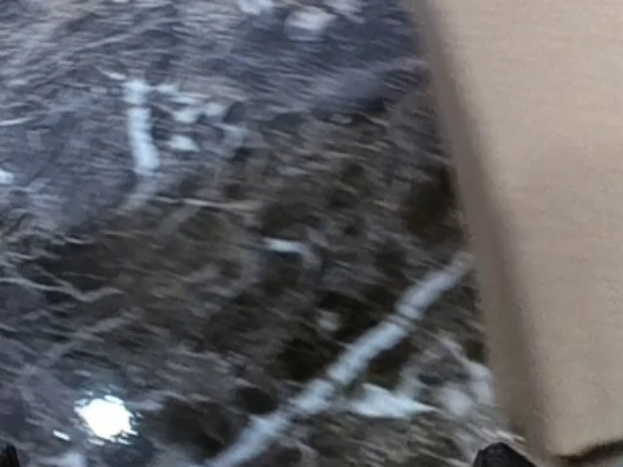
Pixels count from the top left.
Input: i need the depth for pixel [387, 67]
Output: 18.4 cm.
Input: Could you tell me how far apart pixel [409, 243] and pixel [332, 462] really are?
Output: 6.8 cm.
Input: Is pixel [332, 462] farther from the camera than pixel [410, 57], or is it the other way around?
Output: Pixel [410, 57].
Input: Of pixel [52, 75] and pixel [179, 314], which one is farther from the camera?
Output: Pixel [52, 75].
Input: How far apart are pixel [387, 67] and pixel [52, 75] in real space, point to point?
Output: 12.6 cm.
Input: Where along the depth axis is pixel [215, 329], counting from the camera?
Output: 16.3 cm.
